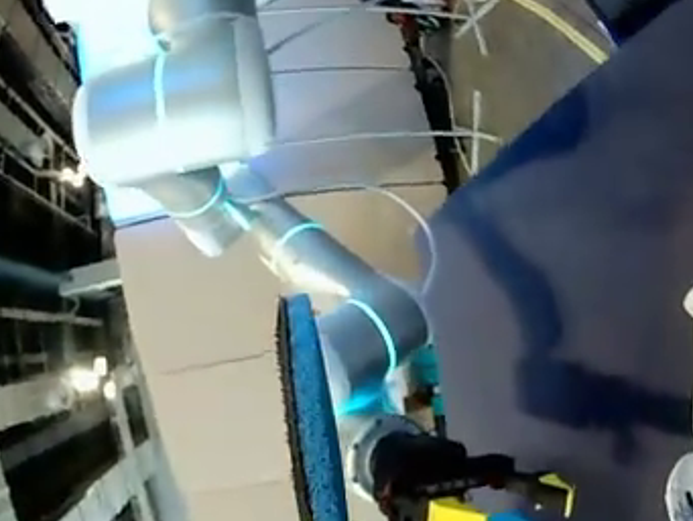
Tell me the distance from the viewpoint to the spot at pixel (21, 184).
4.85 meters.
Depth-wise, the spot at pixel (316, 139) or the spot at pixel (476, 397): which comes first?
The spot at pixel (476, 397).
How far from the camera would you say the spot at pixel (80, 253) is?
6.22 meters.
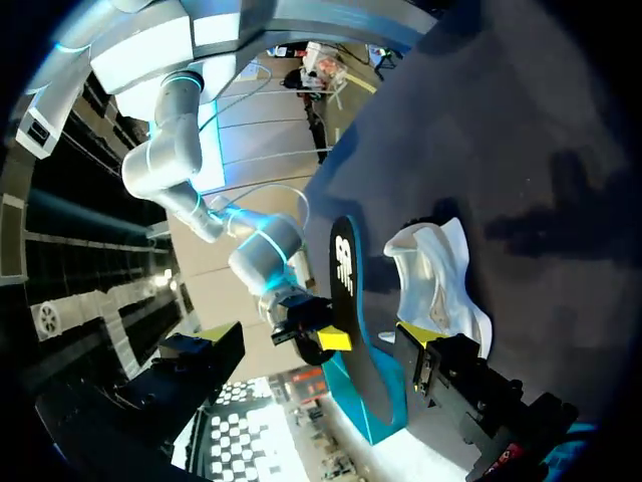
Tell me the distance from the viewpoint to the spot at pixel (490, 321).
0.23 meters.
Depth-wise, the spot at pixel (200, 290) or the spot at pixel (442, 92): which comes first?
The spot at pixel (442, 92).
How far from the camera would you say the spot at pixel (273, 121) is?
2.20 meters.
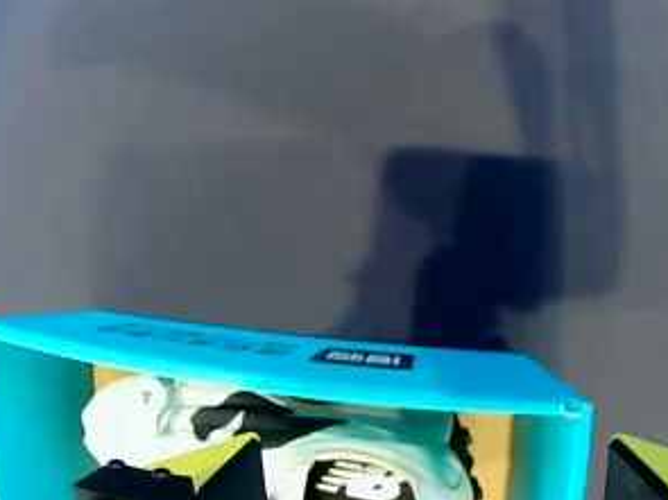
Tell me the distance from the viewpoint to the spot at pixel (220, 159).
0.38 meters.
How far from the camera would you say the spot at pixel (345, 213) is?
0.35 meters.
